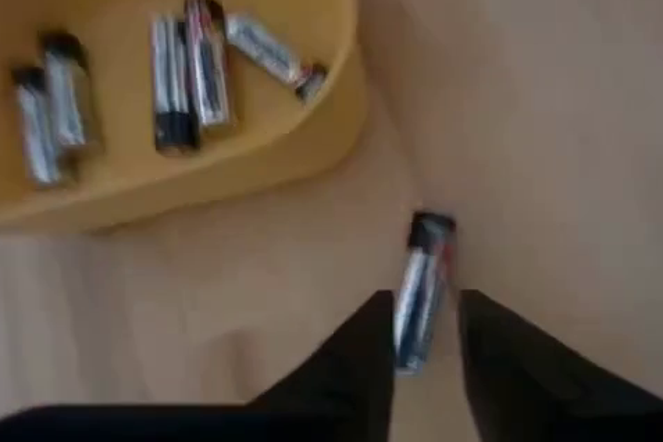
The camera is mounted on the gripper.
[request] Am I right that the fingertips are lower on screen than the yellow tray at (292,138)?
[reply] Yes
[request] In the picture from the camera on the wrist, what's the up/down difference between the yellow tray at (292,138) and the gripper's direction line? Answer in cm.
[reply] Up 3.8 centimeters
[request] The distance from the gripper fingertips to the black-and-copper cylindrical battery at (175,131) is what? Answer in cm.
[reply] Approximately 11.1 centimeters
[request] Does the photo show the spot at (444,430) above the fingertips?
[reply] No
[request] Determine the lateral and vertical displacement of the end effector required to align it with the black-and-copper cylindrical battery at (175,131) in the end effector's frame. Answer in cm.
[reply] Left 8.3 centimeters / up 3.5 centimeters
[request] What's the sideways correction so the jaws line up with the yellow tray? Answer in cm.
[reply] Left 3.4 centimeters
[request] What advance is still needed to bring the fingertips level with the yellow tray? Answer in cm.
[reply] Approximately 2.3 centimeters
